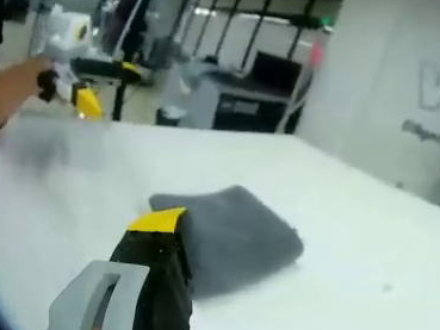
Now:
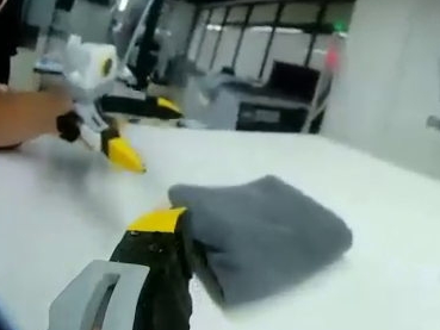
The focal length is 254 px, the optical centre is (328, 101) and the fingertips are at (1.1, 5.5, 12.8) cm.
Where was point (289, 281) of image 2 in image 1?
[243, 284]
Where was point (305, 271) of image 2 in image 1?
[260, 275]
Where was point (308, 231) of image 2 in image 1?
[264, 240]
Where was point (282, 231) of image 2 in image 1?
[241, 240]
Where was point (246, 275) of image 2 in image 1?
[210, 276]
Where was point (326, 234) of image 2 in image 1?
[280, 243]
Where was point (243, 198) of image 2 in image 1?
[210, 206]
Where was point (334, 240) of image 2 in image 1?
[287, 249]
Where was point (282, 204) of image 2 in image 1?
[243, 214]
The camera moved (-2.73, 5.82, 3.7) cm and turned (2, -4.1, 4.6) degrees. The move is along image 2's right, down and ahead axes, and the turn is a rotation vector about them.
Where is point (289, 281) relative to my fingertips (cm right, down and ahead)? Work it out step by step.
In image 1: (243, 284)
Lens distortion: too large to triangulate
Depth ≈ 20.9 cm
Right of the camera ≈ -4.0 cm
Down from the camera ≈ 18.4 cm
From the fingertips = (right, down, depth) − fingertips = (-4.0, 18.4, 20.9) − (1.1, 5.5, 12.8) = (-5.1, 12.9, 8.1) cm
Would the fingertips close on that exact spot? no
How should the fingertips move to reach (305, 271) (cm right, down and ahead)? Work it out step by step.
In image 1: (260, 275)
Lens distortion: too large to triangulate
Depth ≈ 22.7 cm
Right of the camera ≈ -2.4 cm
Down from the camera ≈ 18.2 cm
From the fingertips = (right, down, depth) − fingertips = (-2.4, 18.2, 22.7) − (1.1, 5.5, 12.8) = (-3.5, 12.7, 9.9) cm
Would the fingertips close on that exact spot? no
